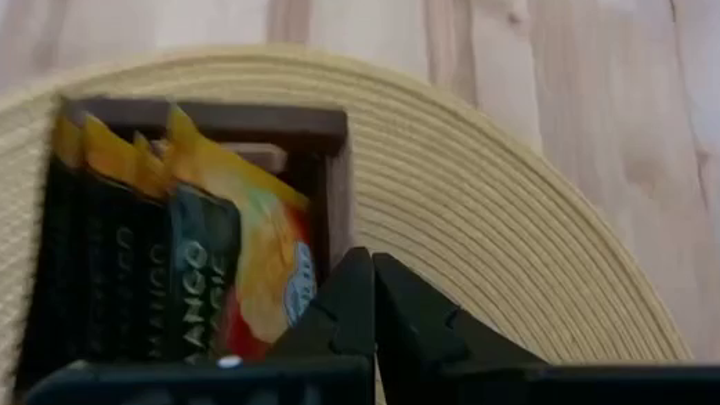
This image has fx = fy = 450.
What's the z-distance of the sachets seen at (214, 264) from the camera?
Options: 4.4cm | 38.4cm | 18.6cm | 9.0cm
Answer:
9.0cm
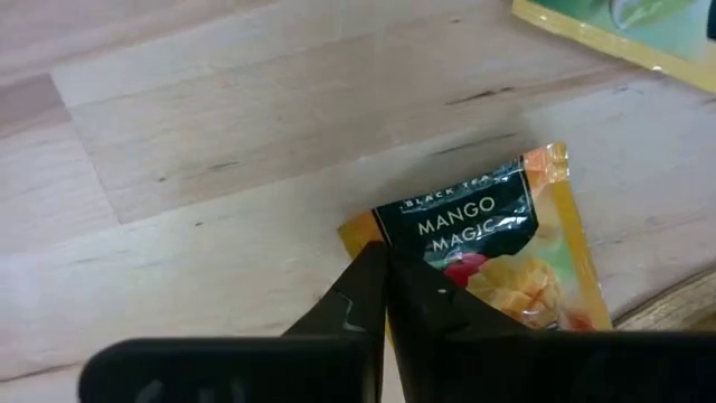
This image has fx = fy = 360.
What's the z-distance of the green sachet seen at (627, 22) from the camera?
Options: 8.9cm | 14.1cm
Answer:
8.9cm
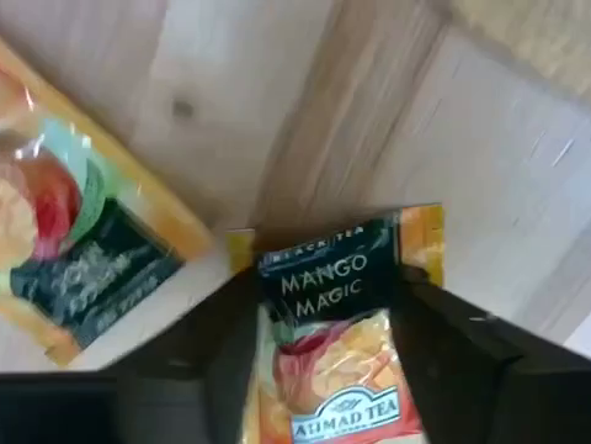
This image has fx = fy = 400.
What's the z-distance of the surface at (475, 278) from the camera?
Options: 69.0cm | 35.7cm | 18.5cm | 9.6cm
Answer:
9.6cm
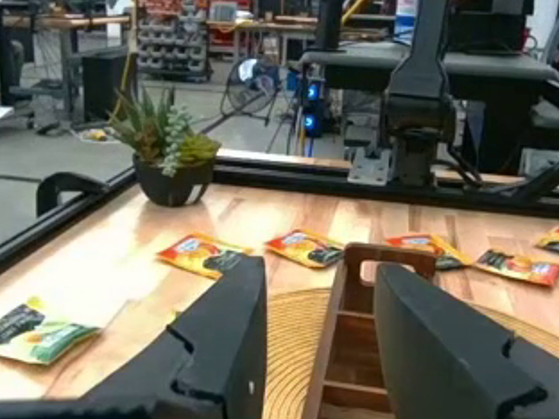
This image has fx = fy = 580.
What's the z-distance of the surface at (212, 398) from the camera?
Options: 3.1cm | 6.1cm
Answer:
6.1cm
